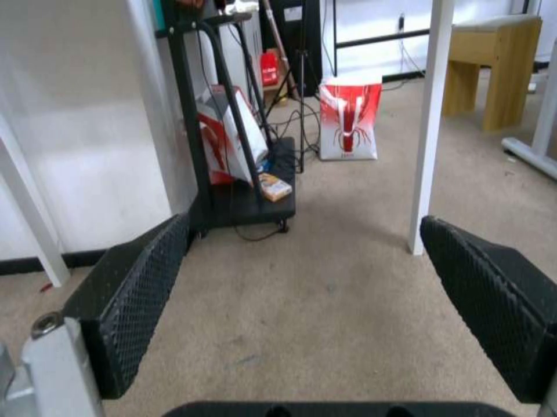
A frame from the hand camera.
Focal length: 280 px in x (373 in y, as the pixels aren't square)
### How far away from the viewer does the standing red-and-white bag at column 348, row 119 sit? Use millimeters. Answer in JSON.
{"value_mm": 1347}

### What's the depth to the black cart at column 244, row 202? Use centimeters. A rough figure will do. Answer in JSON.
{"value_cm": 108}

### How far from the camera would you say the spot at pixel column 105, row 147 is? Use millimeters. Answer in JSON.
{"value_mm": 876}

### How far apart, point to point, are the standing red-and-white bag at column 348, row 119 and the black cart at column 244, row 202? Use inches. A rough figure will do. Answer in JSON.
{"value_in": 24}

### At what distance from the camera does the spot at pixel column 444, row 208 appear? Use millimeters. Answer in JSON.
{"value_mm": 1019}

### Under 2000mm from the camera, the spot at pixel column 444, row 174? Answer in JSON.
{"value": true}

